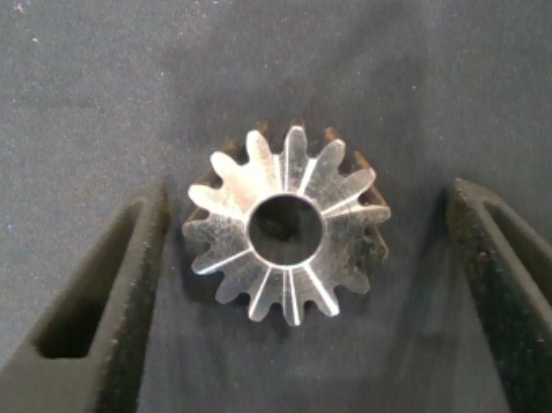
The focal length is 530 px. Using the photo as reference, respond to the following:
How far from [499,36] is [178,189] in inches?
3.27

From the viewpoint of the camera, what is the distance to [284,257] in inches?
4.60

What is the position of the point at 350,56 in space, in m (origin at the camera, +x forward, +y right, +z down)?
(0.123, 0.017, -0.035)

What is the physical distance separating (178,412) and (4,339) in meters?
0.053

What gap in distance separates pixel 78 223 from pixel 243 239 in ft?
0.167

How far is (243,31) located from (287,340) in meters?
0.080

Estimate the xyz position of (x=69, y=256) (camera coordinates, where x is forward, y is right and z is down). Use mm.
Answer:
(139, -55, 13)

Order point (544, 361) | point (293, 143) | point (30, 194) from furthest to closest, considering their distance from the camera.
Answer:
point (30, 194)
point (293, 143)
point (544, 361)

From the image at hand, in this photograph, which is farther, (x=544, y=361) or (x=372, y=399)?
(x=372, y=399)

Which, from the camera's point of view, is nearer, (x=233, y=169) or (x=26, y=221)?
(x=233, y=169)

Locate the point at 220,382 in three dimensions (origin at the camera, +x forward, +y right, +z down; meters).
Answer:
(0.146, -0.016, 0.049)

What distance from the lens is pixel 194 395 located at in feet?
0.483

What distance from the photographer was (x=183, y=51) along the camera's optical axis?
12.5 centimetres

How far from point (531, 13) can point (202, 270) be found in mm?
93

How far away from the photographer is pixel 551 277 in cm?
9.5

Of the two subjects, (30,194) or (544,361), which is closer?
(544,361)

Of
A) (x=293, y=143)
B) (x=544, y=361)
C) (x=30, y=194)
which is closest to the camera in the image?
(x=544, y=361)

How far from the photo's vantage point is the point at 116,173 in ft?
0.435

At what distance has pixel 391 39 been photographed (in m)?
0.122

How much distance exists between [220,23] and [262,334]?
0.261ft

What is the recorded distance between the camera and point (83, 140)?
131mm

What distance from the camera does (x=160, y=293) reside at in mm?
139

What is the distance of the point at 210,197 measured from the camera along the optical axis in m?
0.112
